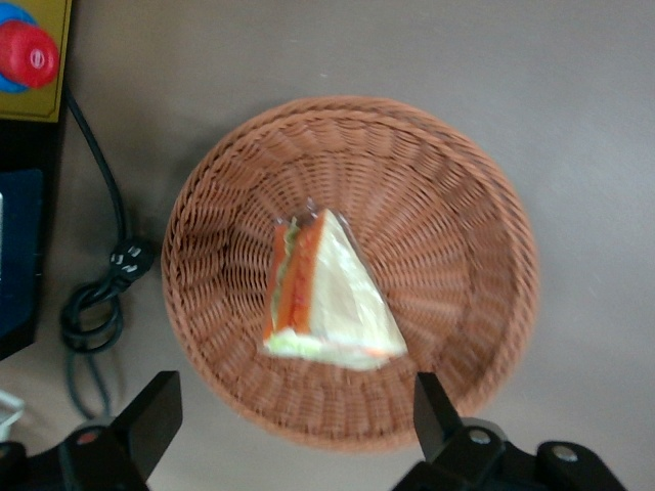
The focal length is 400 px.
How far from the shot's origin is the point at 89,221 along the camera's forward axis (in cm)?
38.3

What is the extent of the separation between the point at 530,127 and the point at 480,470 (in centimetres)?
29.6

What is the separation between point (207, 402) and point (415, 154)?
325mm

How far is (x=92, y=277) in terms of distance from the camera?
397 millimetres

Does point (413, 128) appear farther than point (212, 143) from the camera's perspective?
No

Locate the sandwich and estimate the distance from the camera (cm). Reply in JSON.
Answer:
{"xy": [328, 297], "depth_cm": 26.1}

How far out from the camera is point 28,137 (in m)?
0.324

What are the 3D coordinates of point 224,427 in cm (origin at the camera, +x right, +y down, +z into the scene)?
(-11.3, 18.8, 42.2)

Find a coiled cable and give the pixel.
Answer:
[97,297]

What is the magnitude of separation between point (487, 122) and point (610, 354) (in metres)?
0.233

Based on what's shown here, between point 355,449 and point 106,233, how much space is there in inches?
12.12

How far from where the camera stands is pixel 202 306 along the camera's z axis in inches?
13.85

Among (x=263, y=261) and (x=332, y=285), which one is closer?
(x=332, y=285)

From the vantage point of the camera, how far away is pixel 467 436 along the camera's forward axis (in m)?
0.104

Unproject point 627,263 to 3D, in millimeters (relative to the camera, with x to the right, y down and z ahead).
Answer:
(248, 10, 329)

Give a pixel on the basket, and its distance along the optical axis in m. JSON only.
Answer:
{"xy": [440, 205], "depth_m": 0.329}

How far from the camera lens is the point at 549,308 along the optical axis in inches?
13.65

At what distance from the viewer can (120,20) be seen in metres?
0.334

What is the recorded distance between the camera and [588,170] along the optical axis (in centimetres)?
31.6

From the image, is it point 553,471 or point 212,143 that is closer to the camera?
point 553,471
